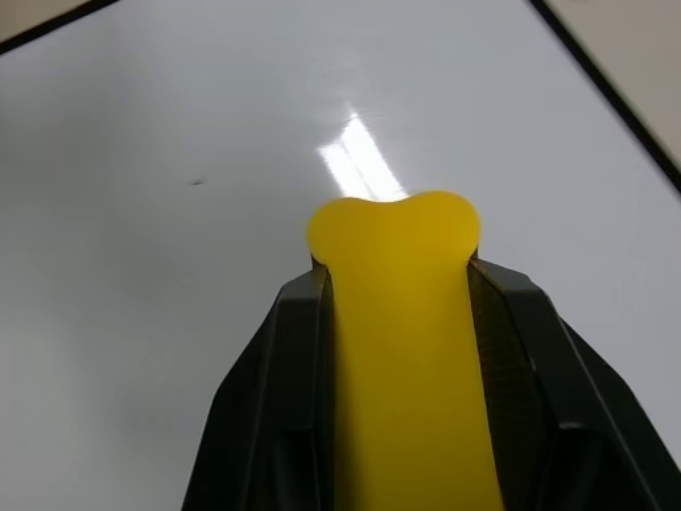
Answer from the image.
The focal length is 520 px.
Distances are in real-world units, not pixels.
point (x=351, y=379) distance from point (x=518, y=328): 30 mm
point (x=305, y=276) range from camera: 98 mm
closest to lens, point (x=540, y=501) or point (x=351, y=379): point (x=540, y=501)
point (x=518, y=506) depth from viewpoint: 73 mm
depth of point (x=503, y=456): 78 mm
